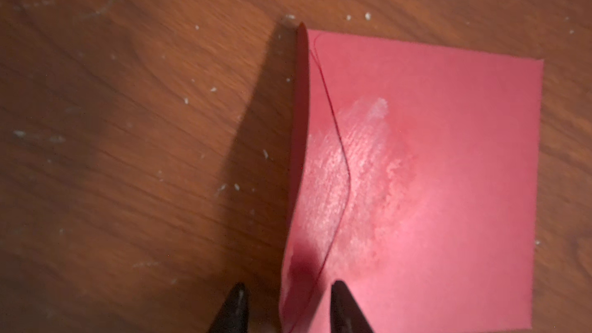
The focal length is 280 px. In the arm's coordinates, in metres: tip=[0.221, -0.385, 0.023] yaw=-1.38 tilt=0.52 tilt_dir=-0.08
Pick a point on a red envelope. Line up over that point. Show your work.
Red envelope: pixel (415, 159)
Spot straight below the gripper: (290, 285)
Error right in the image ~ 0.048 m
Error up in the image ~ 0.041 m
Image right, in the arm's axes = (cos(yaw), sin(yaw)) = (cos(-1.38), sin(-1.38)) = (0.190, -0.982)
Image up, in the arm's axes = (-sin(yaw), cos(yaw)) = (0.982, 0.190)
Move = error right * image right + error up * image up = 0.048 * (0.190, -0.982) + 0.041 * (0.982, 0.190) = (0.049, -0.039) m
Target = tip + move = (0.221, -0.385) + (0.049, -0.039) = (0.270, -0.424) m
Length of the move = sqrt(0.049**2 + (-0.039)**2) = 0.063 m
Lined up to begin with (within 0.02 m)? 0.063 >= 0.02, so no
